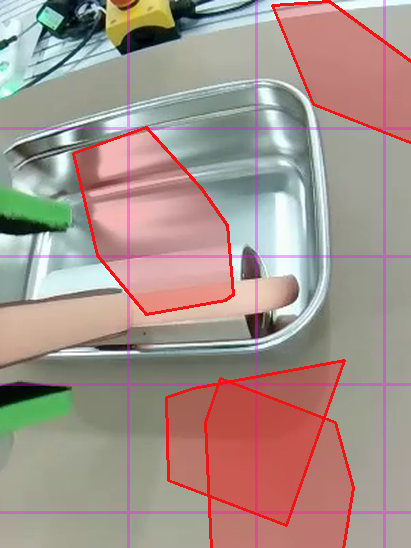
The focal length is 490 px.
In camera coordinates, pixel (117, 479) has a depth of 22.4 centimeters.
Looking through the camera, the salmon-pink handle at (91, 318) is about 14.5 centimeters away.
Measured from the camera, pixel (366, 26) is 28.6 centimeters away.
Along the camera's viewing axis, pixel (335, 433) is 20.3 centimeters out.
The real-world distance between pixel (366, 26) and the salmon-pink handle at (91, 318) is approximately 26.8 centimeters.
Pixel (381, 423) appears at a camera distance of 19.8 centimeters.
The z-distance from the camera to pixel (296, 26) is 30.4 centimeters.
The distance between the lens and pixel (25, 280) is 27.7 centimeters.
